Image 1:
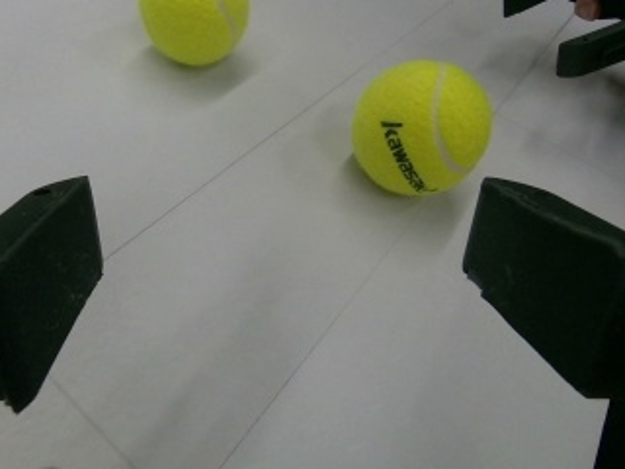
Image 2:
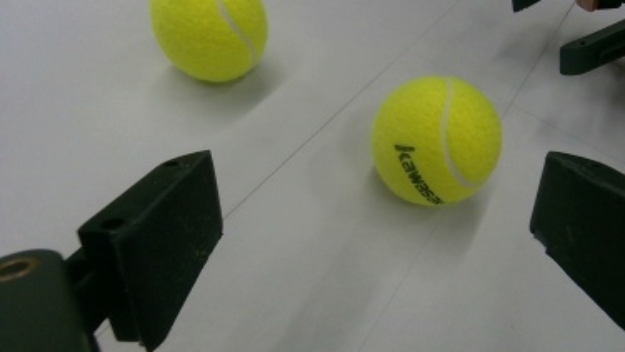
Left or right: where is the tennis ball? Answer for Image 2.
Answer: right
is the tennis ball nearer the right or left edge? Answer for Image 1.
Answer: right
